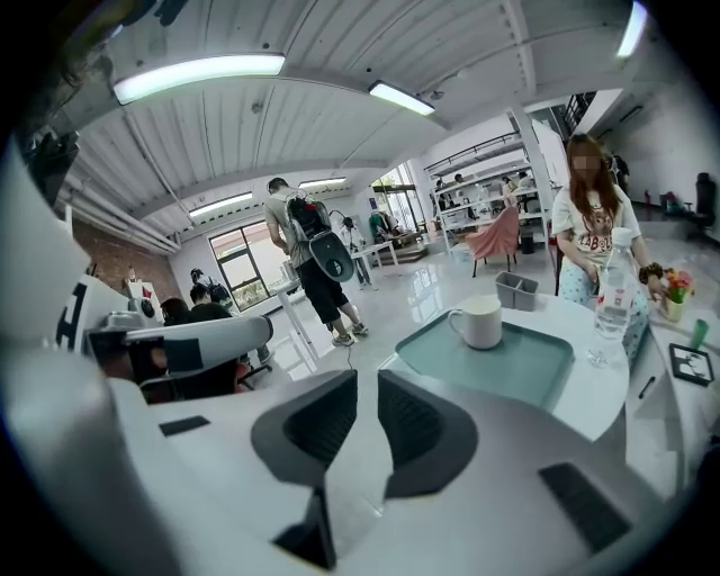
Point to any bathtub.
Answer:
I can't spot any bathtub.
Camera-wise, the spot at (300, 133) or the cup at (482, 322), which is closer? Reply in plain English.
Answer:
The cup at (482, 322), I think.
